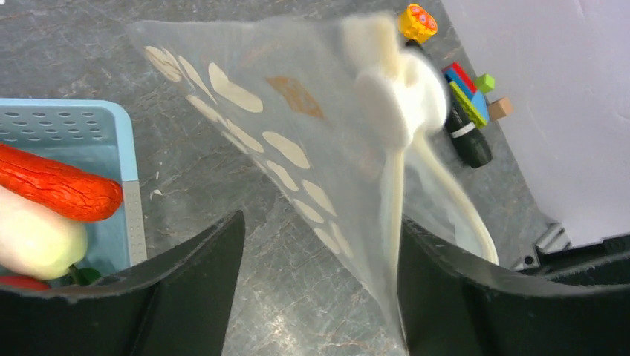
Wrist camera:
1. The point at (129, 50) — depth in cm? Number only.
33.9
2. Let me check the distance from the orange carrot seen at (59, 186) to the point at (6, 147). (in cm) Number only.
4.3
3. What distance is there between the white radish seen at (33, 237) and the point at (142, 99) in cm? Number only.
16.5
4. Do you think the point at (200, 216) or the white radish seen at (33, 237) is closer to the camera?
white radish seen at (33, 237)
